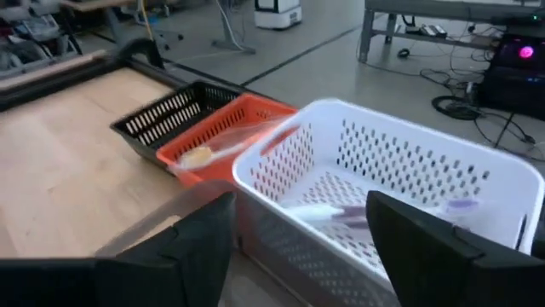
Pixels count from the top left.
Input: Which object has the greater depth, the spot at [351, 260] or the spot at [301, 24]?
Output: The spot at [301, 24]
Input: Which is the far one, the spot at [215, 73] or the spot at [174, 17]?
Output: The spot at [174, 17]
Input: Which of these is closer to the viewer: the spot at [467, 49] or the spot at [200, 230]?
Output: The spot at [200, 230]
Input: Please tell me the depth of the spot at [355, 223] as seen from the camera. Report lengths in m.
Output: 0.24 m
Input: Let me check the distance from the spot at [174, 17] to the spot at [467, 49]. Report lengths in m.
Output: 4.12 m
